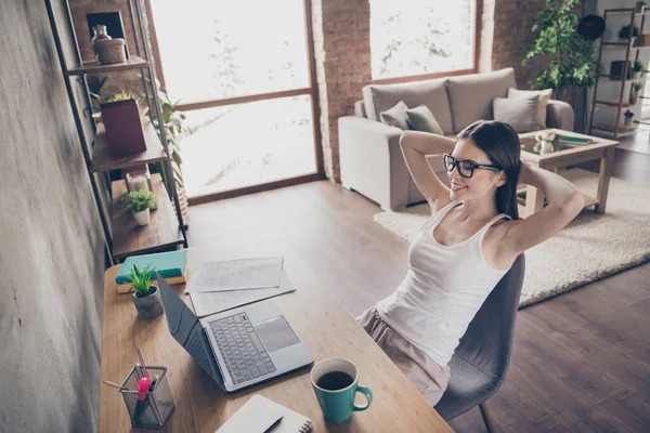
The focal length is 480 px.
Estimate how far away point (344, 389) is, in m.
0.958
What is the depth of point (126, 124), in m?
2.041
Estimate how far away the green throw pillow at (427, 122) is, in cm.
395.1
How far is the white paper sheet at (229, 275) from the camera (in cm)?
151.6
